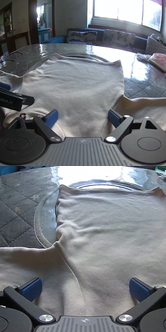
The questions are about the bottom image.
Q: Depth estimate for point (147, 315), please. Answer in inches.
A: Around 2.3 in.
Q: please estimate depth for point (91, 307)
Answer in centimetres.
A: It's 13.1 cm away.
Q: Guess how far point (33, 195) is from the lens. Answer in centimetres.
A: The camera is 30.7 cm from point (33, 195).
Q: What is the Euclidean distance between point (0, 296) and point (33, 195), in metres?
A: ~0.289 m
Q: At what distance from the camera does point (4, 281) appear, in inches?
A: It's about 6.0 in away.
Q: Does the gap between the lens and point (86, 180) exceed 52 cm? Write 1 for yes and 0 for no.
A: 0
